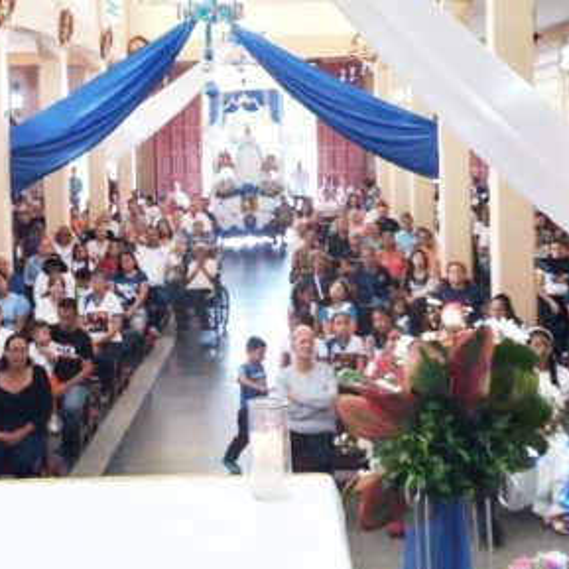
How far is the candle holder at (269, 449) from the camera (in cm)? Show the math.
Endpoints: (269, 396), (269, 501)
Actual span ≈ 23.9 cm
Span in pixels = 501 - 396 = 105 px
Focal length ≈ 1450 px
Depth = focal length · actual span / span in pixels = 1450 · 23.9 / 105 = 330.0 cm
